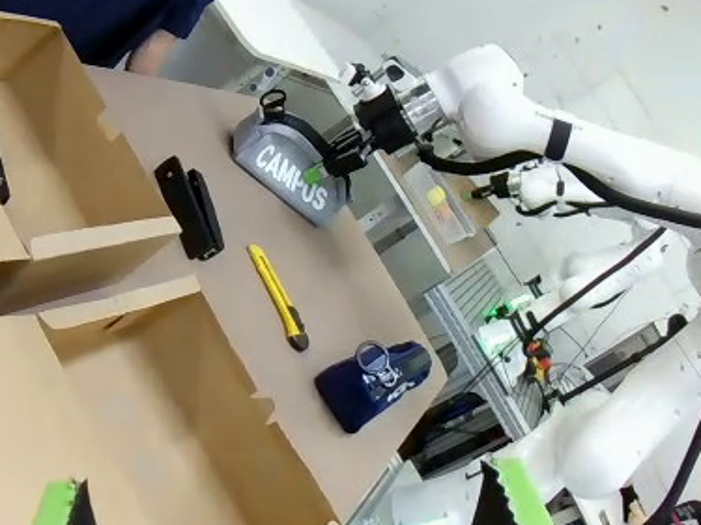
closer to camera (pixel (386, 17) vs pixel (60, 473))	Pixel (60, 473).
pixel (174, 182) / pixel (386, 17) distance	3181 millimeters.
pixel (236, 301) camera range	736 millimeters.
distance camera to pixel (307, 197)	1014 millimeters.
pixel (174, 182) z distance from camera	728 millimeters.
